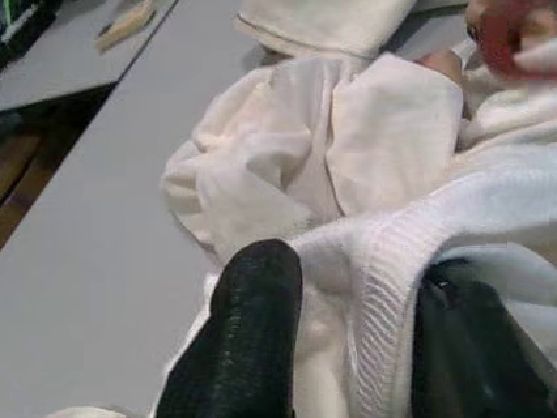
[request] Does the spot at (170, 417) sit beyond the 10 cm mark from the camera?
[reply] No
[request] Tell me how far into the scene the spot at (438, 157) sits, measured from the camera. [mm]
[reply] 269 mm
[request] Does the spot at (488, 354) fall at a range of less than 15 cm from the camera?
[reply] Yes
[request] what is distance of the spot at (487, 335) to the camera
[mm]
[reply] 65 mm
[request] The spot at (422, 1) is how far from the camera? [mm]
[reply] 394 mm
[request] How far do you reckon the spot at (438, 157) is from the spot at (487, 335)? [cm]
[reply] 21.6 cm
